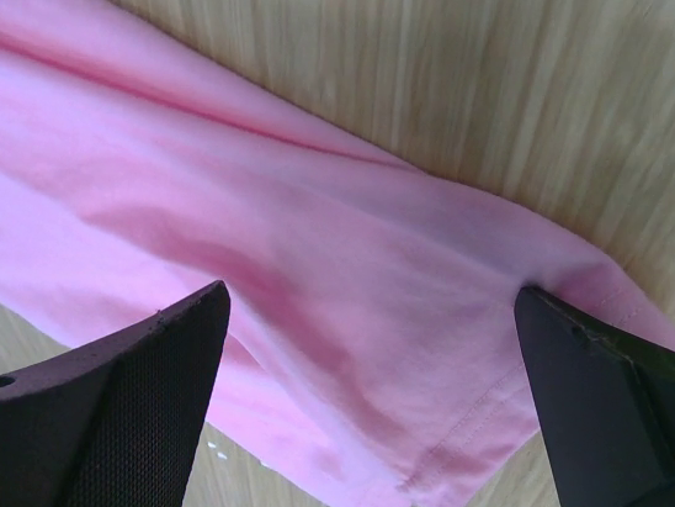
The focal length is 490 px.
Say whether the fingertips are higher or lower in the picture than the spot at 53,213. Lower.
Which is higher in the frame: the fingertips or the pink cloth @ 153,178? The pink cloth @ 153,178.
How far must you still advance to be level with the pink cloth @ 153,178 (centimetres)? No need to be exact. Approx. 5 centimeters.
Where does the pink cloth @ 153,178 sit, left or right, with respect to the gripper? Left.
